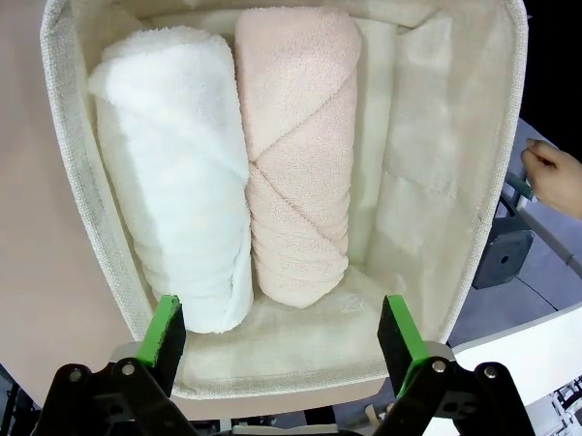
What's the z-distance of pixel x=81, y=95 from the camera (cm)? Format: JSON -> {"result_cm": 13.0}
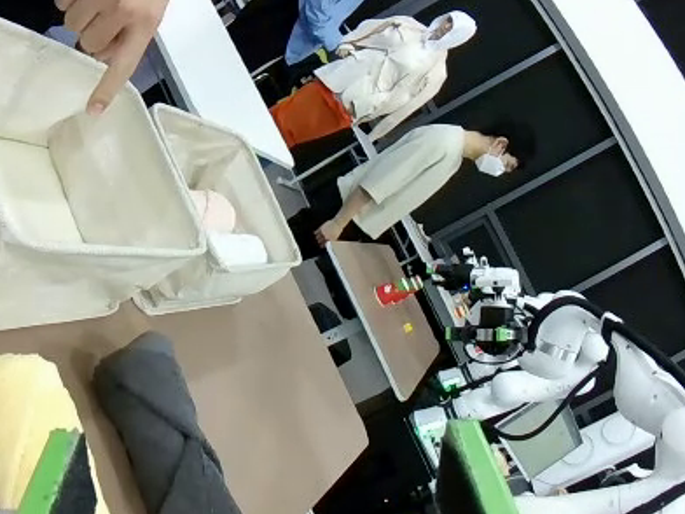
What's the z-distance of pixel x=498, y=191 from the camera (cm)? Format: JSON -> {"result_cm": 446.3}
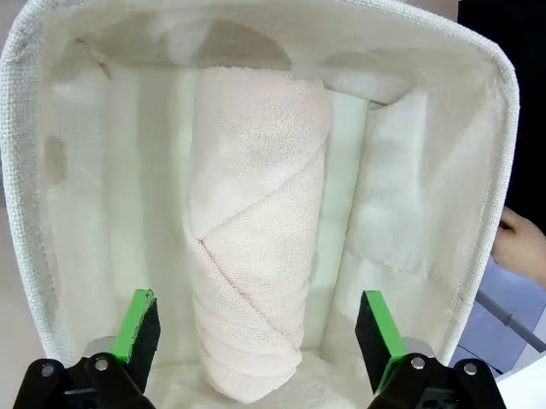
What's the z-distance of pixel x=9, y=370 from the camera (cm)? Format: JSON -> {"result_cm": 23.5}
